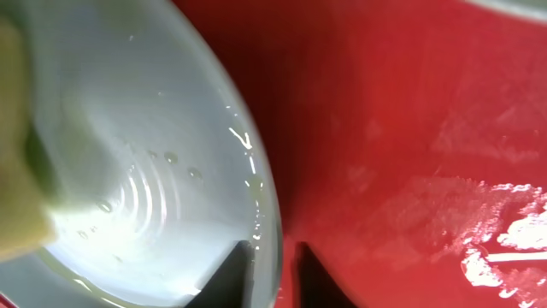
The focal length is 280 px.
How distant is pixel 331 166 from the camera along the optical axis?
0.09m

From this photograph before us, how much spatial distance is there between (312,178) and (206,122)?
0.04m

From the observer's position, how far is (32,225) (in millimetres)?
127

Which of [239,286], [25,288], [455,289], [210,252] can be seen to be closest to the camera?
[239,286]

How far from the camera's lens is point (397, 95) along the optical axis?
80 mm

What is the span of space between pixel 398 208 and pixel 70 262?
0.17 meters

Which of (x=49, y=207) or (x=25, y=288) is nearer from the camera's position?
(x=49, y=207)

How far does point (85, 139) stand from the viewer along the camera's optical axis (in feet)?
0.38

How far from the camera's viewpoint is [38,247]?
0.15m

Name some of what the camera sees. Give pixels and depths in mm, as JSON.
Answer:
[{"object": "wet plate", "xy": [128, 127], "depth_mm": 108}, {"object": "sponge", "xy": [13, 188], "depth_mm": 120}, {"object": "tray", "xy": [410, 127], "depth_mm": 82}]

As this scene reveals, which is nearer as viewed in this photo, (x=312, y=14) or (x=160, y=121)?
(x=312, y=14)

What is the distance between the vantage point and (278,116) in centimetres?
9.3

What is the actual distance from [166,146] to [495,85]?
0.348ft

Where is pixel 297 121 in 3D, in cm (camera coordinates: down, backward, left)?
(-1.1, -9.2, -0.9)

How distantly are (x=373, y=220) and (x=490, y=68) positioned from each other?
0.182 feet

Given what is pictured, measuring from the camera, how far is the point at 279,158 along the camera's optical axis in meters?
0.10

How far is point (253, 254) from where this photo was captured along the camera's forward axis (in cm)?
11.3

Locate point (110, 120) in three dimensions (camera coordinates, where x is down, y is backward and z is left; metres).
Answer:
(-0.013, -0.109, 0.063)
